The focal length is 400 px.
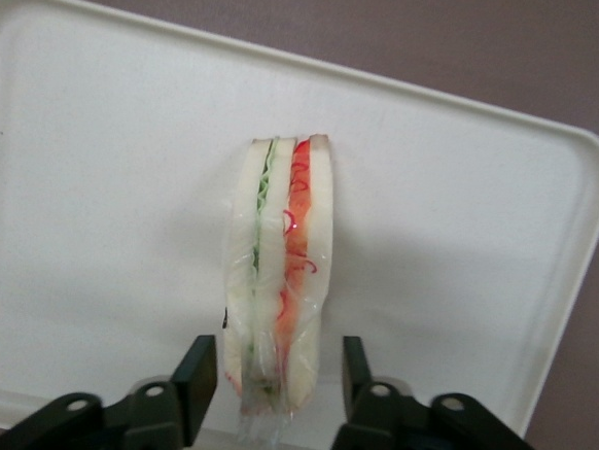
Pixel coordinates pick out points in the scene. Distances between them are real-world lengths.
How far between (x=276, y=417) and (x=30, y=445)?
11.4 cm

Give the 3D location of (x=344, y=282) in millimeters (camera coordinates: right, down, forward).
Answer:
(29, 37, 254)

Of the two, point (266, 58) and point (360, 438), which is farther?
point (266, 58)

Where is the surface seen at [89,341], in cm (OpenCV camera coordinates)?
(-13.7, 7.6, 26.2)

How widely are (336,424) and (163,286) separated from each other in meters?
0.150

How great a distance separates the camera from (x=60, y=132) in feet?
0.782

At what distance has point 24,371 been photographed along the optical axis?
266 millimetres

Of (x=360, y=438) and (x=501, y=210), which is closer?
(x=360, y=438)

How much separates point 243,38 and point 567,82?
193 mm

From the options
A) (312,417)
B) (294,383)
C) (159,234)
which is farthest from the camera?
(312,417)

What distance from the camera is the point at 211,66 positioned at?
9.10 inches

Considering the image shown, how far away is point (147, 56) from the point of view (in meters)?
0.230

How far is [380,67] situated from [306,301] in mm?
144

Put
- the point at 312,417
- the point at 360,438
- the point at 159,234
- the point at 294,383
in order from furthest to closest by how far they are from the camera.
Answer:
the point at 312,417 > the point at 159,234 > the point at 294,383 > the point at 360,438

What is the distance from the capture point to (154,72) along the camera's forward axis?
0.761 ft

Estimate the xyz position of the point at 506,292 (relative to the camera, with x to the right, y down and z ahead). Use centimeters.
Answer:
(13.5, 4.4, 25.5)

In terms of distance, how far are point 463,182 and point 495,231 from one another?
0.038m

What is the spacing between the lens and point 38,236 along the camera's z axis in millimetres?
250

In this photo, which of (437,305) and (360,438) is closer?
(360,438)

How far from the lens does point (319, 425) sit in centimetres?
27.3

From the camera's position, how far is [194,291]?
0.255 meters

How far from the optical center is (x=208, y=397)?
0.146 metres

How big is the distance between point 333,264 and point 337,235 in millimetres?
19
